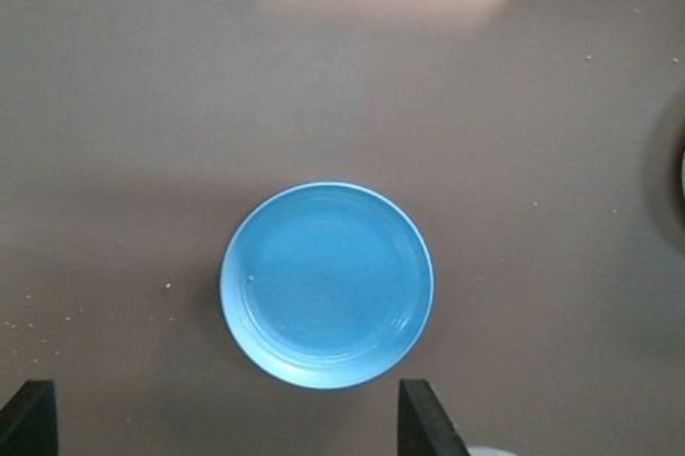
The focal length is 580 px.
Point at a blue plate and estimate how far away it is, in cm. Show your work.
Pixel: (326, 284)
Edges: (220, 286), (434, 286)
Size in pixels = 434 - 220 = 214 px
Actual size ≈ 19.9 cm
Depth = focal length · actual size / size in pixels = 580 · 19.9 / 214 = 53.9 cm
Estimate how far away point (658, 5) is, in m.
0.548
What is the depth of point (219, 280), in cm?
56.2
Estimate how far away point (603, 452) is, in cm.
59.0
